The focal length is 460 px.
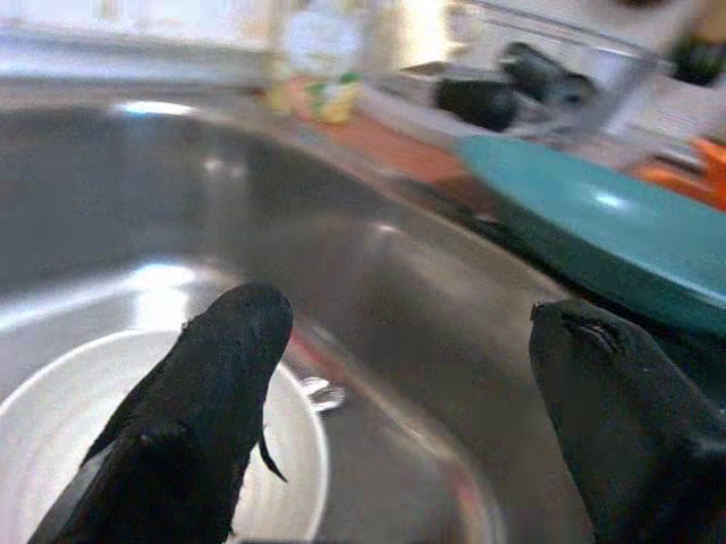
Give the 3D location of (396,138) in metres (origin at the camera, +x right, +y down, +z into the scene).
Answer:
(0.027, -0.124, 0.416)

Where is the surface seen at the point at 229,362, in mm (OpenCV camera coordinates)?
(-21, 14, 71)

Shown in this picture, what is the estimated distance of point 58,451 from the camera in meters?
0.249

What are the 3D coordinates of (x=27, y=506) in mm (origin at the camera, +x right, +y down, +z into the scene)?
(-167, 114, 224)

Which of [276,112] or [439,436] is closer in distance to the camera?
[439,436]

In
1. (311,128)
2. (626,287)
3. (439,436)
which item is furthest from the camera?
(311,128)

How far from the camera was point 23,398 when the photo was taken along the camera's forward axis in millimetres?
265

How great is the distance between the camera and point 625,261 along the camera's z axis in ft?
0.545

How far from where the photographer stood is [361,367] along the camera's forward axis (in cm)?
34.4

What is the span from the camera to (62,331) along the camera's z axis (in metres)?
0.317

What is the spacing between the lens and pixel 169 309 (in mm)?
362

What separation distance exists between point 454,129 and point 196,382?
15.29 inches

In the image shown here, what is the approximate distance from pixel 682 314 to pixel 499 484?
147 mm

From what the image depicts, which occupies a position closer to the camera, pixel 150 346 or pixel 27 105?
pixel 27 105

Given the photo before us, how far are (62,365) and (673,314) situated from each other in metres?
0.330

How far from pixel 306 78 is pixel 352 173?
0.122 m

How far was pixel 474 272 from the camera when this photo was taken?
26.6cm

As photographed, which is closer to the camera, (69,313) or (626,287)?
(626,287)

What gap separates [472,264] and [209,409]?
221 mm

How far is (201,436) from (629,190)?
1.202 ft

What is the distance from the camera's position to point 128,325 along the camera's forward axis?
339mm

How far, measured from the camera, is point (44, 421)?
0.260 metres

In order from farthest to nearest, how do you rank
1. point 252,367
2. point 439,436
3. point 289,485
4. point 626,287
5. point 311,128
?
point 311,128 > point 439,436 > point 289,485 > point 626,287 > point 252,367
